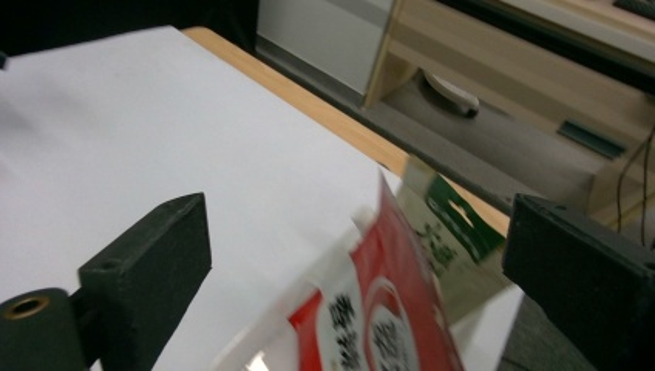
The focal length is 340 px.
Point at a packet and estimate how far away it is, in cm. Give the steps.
Pixel: (462, 243)
Endpoints: (428, 167), (485, 300)
Size in the image = √((485 − 428)² + (300 − 167)²) = 145 px
Physical size ≈ 12.4 cm
Distance = focal length × physical size ÷ size in the image = 340 × 12.4 ÷ 145 = 29.1 cm
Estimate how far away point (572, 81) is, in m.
1.158
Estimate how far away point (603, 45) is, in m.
1.069
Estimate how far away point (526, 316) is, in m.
1.116
